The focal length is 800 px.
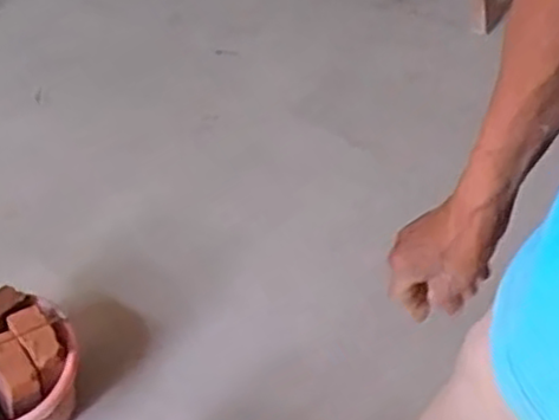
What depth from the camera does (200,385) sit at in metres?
1.279

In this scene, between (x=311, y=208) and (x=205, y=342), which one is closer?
(x=205, y=342)

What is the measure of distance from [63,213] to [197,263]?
0.267 metres

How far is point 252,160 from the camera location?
5.298ft

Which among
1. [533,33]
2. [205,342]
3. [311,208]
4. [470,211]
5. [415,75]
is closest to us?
[533,33]

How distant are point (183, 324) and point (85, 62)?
0.735m

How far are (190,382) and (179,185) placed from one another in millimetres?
441

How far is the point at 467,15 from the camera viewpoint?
1.793 metres

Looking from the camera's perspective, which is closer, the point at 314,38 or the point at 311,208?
the point at 311,208

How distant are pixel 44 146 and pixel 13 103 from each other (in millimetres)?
164

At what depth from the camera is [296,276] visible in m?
1.430

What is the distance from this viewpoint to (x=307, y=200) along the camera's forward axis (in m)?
1.562

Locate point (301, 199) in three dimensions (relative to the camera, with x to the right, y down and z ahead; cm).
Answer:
(4.3, -2.1, 155.9)

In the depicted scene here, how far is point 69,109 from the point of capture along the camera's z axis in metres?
1.690

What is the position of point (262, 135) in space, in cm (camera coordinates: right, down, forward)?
(-3.5, -15.3, 164.3)

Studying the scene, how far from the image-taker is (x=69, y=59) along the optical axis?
1.805 m

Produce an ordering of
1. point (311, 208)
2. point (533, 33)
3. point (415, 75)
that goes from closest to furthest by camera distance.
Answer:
point (533, 33) < point (311, 208) < point (415, 75)

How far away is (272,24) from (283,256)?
22.97 inches

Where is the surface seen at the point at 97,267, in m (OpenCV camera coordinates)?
(-0.331, 0.105, 1.425)

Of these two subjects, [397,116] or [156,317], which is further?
[397,116]

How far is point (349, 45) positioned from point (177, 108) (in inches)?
15.55

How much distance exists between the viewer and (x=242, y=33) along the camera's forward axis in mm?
1783

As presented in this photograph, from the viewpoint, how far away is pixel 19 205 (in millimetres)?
1451
